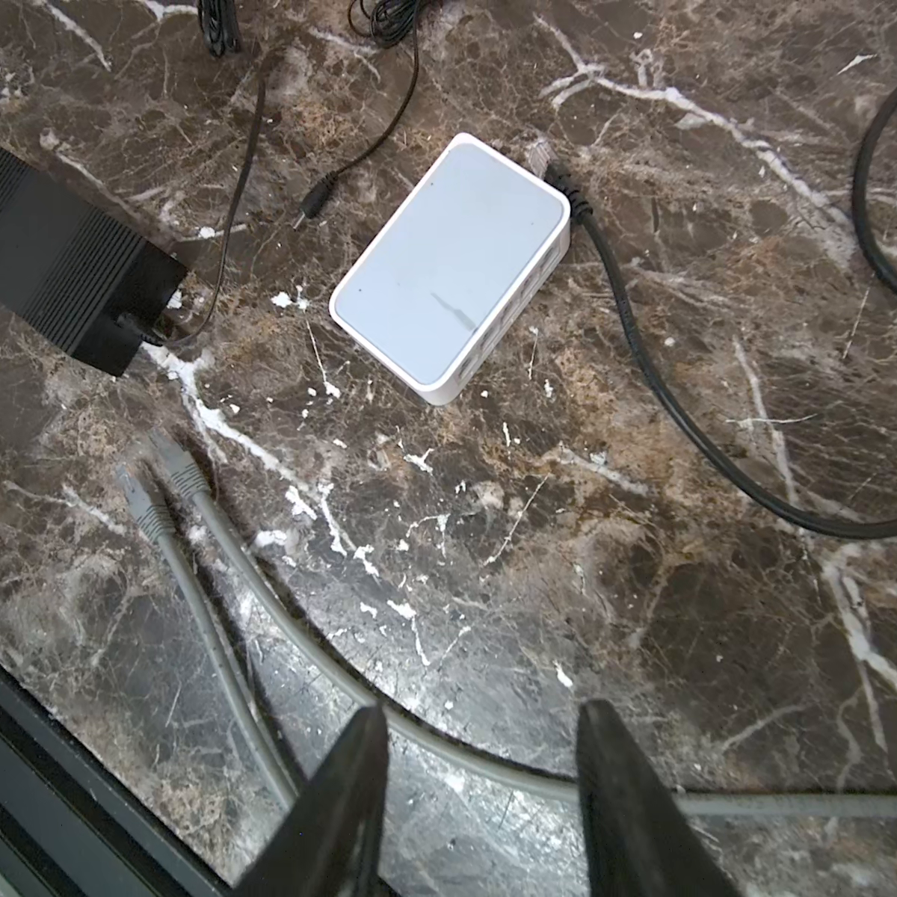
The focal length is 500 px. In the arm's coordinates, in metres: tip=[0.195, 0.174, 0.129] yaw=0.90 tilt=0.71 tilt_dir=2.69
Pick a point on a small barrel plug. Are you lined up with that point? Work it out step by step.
Small barrel plug: pixel (315, 200)
Spot straight below the gripper: (531, 641)
Offset right in the image ~ -0.108 m
Offset up in the image ~ 0.203 m
Image right, in the arm's axes = (cos(yaw), sin(yaw)) = (cos(0.90), sin(0.90)) = (0.622, 0.783)
Image up, in the arm's axes = (-sin(yaw), cos(yaw)) = (-0.783, 0.622)
Move = offset right * image right + offset up * image up = -0.108 * (0.622, 0.783) + 0.203 * (-0.783, 0.622) = (-0.226, 0.042) m
Target = tip + move = (0.195, 0.174) + (-0.226, 0.042) = (-0.031, 0.216) m
Length of the move = sqrt((-0.226)**2 + 0.042**2) = 0.230 m
Lined up (within 0.02 m)? 0.230 >= 0.02, so no
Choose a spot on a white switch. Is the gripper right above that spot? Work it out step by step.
White switch: pixel (449, 264)
Spot straight below the gripper: (531, 641)
Offset right in the image ~ -0.031 m
Offset up in the image ~ 0.150 m
Image right, in the arm's axes = (cos(yaw), sin(yaw)) = (cos(0.90), sin(0.90)) = (0.622, 0.783)
Image up, in the arm's axes = (-sin(yaw), cos(yaw)) = (-0.783, 0.622)
Move = offset right * image right + offset up * image up = -0.031 * (0.622, 0.783) + 0.150 * (-0.783, 0.622) = (-0.137, 0.069) m
Target = tip + move = (0.195, 0.174) + (-0.137, 0.069) = (0.058, 0.243) m
Length of the move = sqrt((-0.137)**2 + 0.069**2) = 0.153 m
Lined up (within 0.02 m)? 0.153 >= 0.02, so no
